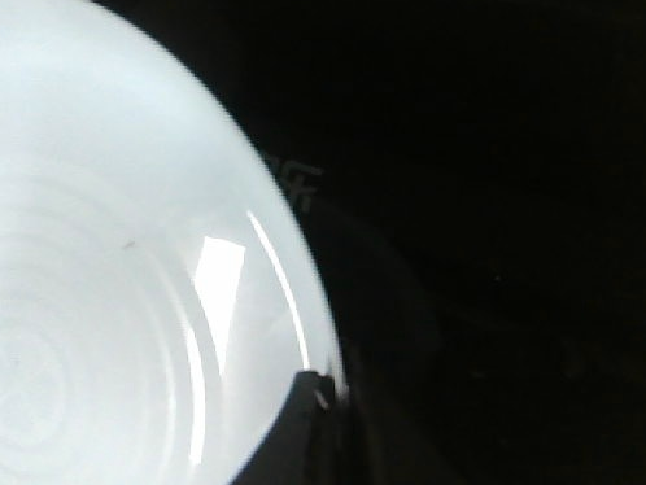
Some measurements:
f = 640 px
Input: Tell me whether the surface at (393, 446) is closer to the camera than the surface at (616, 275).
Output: Yes.
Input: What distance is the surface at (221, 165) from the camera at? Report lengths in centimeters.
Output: 13.3 centimeters.
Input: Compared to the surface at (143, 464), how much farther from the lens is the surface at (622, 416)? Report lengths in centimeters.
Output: 2.9 centimeters.
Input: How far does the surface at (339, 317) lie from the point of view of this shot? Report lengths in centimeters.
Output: 19.1 centimeters.
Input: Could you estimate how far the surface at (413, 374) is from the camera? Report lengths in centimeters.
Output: 18.4 centimeters.
